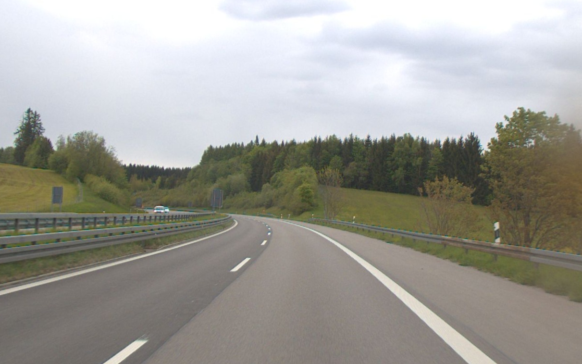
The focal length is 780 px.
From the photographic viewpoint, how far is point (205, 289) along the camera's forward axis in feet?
50.6

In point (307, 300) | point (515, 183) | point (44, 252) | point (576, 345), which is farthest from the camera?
point (515, 183)

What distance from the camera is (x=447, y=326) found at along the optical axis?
34.1 feet

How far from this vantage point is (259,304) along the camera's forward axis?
13.1 meters

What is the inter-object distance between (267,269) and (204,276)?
3.25 meters

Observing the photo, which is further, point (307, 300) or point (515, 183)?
point (515, 183)

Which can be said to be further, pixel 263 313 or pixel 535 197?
pixel 535 197

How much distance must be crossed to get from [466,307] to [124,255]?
54.4 ft

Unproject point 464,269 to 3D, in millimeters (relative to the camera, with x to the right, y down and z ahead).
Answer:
(4839, 2314, 21441)

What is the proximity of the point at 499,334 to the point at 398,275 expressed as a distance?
9043 mm

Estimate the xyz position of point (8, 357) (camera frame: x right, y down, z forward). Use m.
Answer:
(-2.95, 1.75, 8.24)

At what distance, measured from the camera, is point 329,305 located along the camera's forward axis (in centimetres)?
1283

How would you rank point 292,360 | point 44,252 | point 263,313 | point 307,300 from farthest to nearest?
point 44,252 > point 307,300 > point 263,313 > point 292,360

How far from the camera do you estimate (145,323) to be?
10.7 m

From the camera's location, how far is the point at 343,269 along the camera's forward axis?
2096 centimetres

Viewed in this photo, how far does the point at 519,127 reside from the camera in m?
41.0

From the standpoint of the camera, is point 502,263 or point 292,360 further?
point 502,263

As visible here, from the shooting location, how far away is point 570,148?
40236 millimetres

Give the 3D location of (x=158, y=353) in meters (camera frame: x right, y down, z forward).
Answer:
(-1.43, 1.77, 8.47)

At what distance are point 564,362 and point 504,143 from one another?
33490 millimetres

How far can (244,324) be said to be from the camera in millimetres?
10601

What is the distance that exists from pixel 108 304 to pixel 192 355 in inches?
201

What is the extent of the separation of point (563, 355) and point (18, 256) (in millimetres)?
13399
